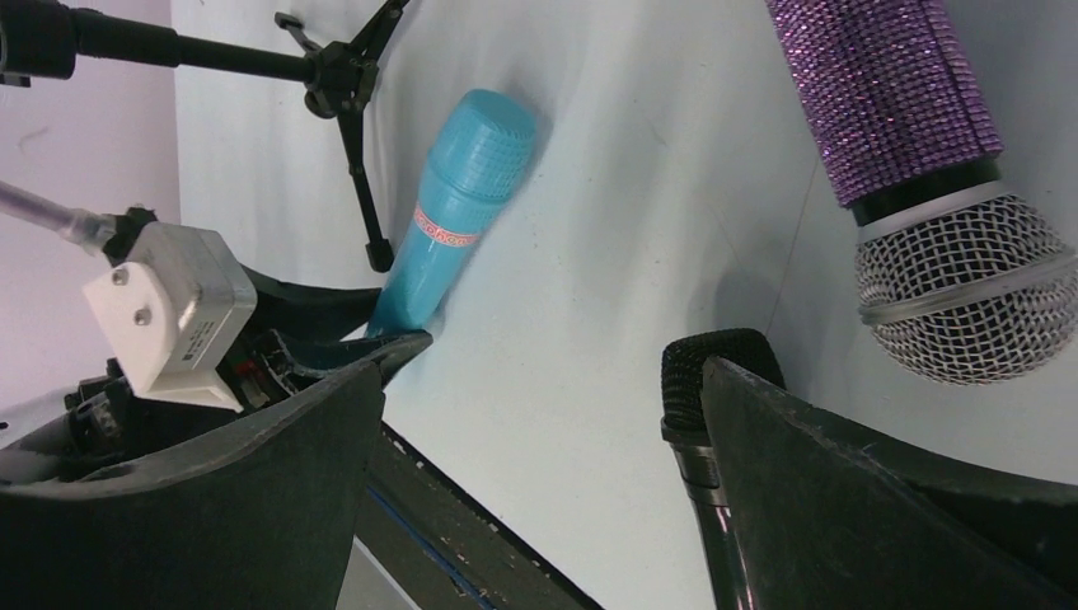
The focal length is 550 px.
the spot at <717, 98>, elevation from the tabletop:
0.0 centimeters
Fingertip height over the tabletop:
10.8 centimeters
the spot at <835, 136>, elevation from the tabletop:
3.7 centimeters
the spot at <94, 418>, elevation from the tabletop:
17.6 centimeters
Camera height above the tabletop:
21.7 centimeters
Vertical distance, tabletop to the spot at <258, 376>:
12.6 centimeters
